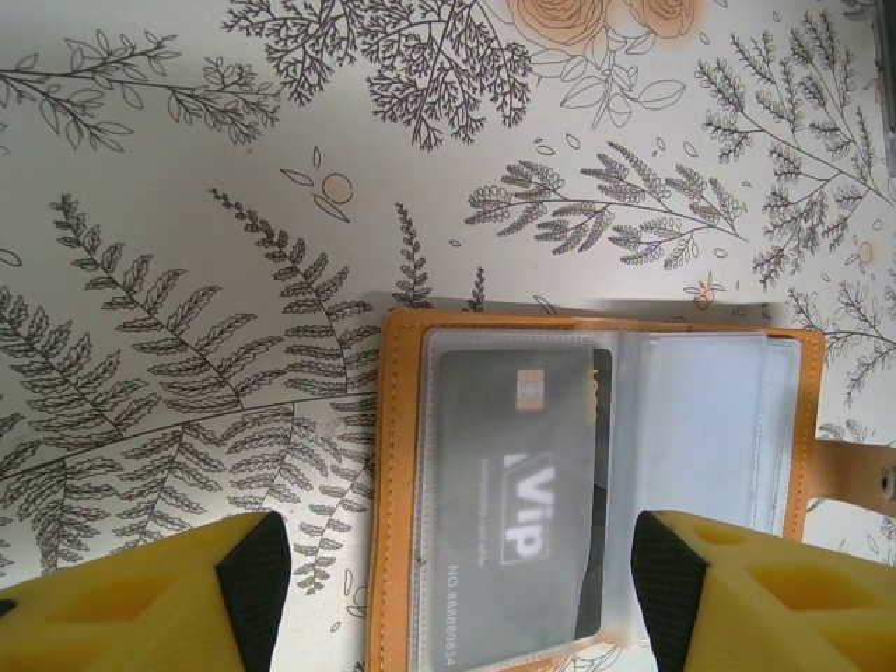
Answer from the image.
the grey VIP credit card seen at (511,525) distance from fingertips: 2 inches.
